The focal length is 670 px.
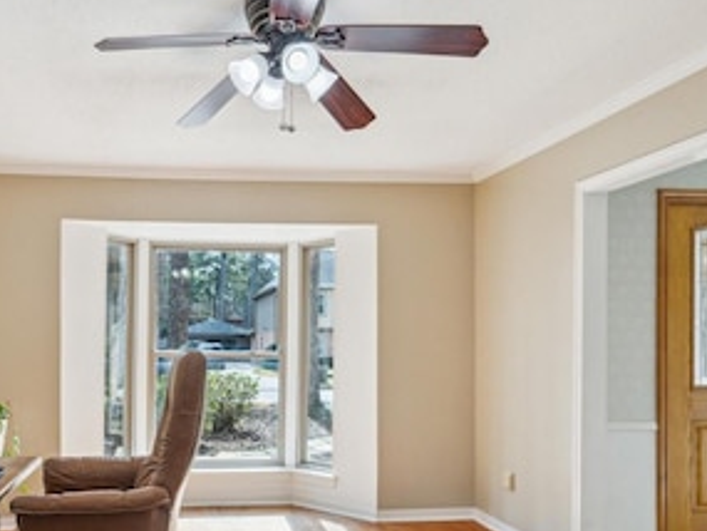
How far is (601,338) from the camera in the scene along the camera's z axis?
386cm

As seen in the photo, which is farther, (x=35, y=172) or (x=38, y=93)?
(x=35, y=172)

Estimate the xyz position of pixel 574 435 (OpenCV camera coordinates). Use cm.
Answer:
(113, 94, 381)

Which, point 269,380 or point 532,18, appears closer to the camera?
point 532,18

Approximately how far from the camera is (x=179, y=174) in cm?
451

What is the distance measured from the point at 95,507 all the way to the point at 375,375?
2.98 m

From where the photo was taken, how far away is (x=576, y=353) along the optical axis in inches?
152

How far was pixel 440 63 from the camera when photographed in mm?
3163

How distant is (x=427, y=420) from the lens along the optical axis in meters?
4.80

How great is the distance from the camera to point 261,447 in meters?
5.15

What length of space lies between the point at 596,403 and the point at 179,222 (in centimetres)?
272

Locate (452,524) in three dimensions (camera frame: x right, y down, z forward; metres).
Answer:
(0.65, 1.79, 4.62)

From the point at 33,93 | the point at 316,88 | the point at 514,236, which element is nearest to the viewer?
the point at 316,88

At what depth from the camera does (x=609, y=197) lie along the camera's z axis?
14.0 ft

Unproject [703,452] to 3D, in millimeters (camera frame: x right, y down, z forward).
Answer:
(1955, 1124, 4266)

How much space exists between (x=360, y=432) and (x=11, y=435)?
2.41 meters

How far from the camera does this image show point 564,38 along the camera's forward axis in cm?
303

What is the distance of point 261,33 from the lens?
227cm

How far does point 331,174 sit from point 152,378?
1.96m

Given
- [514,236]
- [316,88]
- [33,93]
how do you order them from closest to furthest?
[316,88] → [33,93] → [514,236]

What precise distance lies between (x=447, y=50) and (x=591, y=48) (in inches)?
44.2

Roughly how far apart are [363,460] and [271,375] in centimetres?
103

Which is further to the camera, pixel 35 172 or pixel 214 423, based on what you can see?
pixel 214 423
